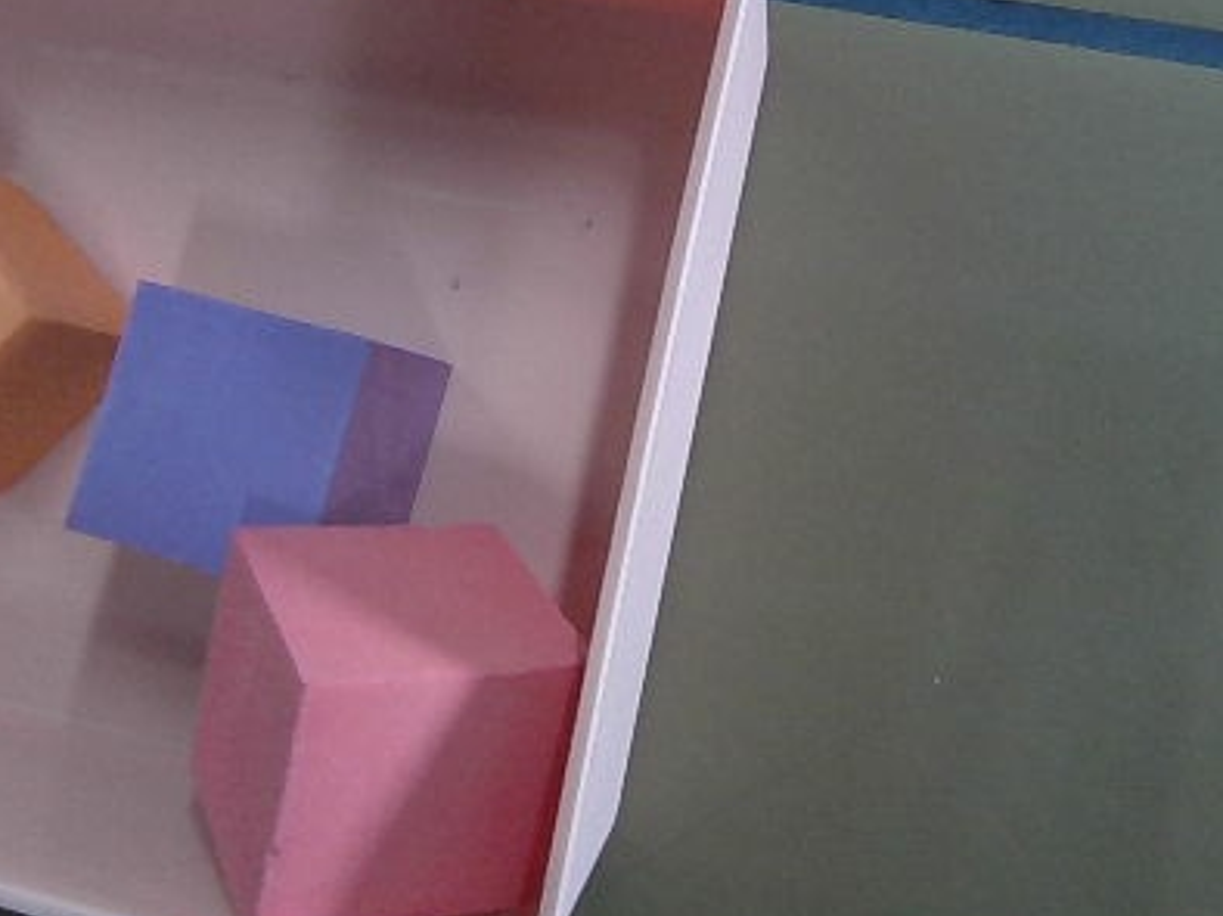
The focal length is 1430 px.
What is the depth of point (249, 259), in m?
0.402
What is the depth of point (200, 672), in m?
0.389
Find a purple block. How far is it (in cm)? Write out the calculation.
Pixel: (243, 417)
Endpoints: (105, 401), (415, 491)
Span in the image = √((415 − 105)² + (491 − 401)²) = 323 px
Actual span ≈ 8.0 cm
Distance = focal length × actual span ÷ span in the image = 1430 × 8.0 ÷ 323 = 35.4 cm
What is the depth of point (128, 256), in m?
0.407
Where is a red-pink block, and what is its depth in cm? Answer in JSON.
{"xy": [392, 669], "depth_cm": 27.8}
